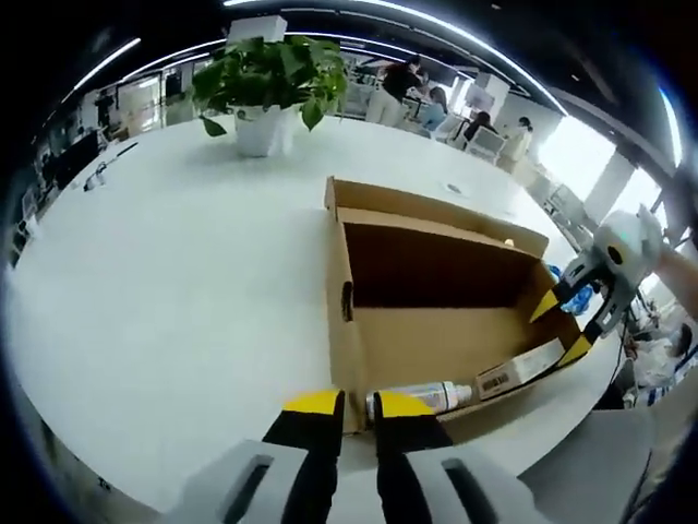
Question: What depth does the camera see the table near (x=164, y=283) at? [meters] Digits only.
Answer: 0.199

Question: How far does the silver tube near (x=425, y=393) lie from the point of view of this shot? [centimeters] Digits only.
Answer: 16.9

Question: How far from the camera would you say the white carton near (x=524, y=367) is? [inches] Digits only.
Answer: 6.5

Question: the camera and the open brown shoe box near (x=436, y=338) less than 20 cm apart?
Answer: No

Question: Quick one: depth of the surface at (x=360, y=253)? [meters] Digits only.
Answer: 0.207

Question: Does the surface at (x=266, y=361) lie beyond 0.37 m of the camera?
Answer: No

